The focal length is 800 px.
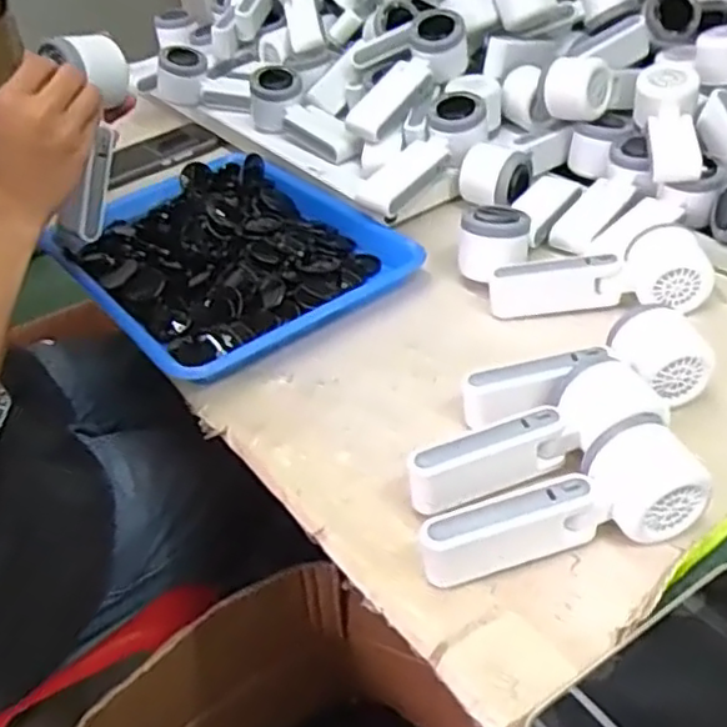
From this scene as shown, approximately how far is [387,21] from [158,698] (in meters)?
0.78

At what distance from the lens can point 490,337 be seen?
2.112ft

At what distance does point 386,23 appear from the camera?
945 mm

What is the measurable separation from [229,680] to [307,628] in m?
0.10

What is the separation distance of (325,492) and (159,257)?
0.35 meters

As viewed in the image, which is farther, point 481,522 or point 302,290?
point 302,290

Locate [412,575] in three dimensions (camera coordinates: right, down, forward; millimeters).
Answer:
(29, 124, 469)

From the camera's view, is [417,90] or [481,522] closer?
[481,522]

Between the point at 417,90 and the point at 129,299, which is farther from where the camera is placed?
the point at 417,90

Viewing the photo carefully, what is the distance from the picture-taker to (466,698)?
413 millimetres

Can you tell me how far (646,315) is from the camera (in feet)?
1.84

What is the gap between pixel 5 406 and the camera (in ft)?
2.38

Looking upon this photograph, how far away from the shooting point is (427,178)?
76.4 centimetres

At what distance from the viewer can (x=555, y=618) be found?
0.44m

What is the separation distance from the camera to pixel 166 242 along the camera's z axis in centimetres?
79.7

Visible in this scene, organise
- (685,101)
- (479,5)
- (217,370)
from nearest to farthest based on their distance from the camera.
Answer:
(217,370) < (685,101) < (479,5)

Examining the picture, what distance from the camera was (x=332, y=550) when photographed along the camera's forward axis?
0.50 m

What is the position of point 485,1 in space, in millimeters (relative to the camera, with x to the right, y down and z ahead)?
(135, -400, 882)

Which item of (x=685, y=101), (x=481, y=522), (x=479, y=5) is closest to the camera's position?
(x=481, y=522)

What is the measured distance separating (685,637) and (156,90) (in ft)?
3.16

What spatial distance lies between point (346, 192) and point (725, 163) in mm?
354

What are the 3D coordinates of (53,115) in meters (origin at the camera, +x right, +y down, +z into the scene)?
(-0.230, -0.184, 0.592)

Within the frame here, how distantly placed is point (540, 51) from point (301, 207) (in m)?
0.32
